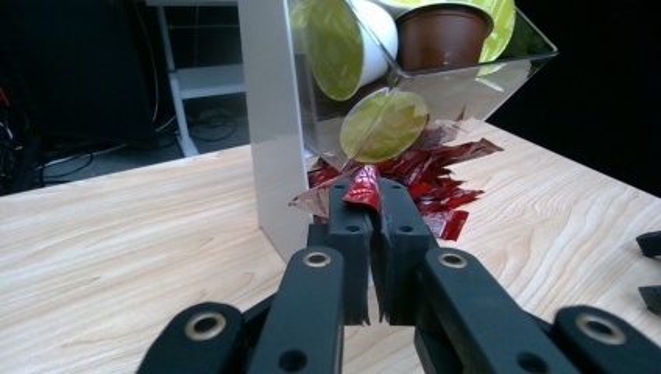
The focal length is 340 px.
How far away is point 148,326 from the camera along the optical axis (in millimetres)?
256

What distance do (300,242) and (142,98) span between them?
4.758ft

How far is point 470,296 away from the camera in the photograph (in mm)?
61

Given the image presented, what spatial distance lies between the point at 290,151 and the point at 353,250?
0.165 m

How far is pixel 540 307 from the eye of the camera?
29.1cm

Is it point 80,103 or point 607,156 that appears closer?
point 607,156

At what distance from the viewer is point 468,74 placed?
0.544 ft

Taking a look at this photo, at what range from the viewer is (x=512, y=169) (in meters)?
0.490

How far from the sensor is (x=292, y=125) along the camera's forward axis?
22.5 cm

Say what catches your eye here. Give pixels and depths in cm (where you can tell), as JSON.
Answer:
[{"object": "sachet", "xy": [359, 192]}, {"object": "box wall", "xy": [273, 117], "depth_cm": 24.8}]

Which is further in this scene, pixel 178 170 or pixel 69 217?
pixel 178 170

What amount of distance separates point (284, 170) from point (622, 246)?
37.5cm

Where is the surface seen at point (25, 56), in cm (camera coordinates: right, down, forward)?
(-122.8, -52.6, 135.4)

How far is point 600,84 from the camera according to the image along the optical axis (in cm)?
74.4

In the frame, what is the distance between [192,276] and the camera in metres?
0.298

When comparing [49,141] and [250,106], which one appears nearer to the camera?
[250,106]

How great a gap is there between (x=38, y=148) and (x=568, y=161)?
194.6 centimetres

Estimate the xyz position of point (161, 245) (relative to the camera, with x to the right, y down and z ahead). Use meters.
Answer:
(-0.164, 0.056, 0.326)
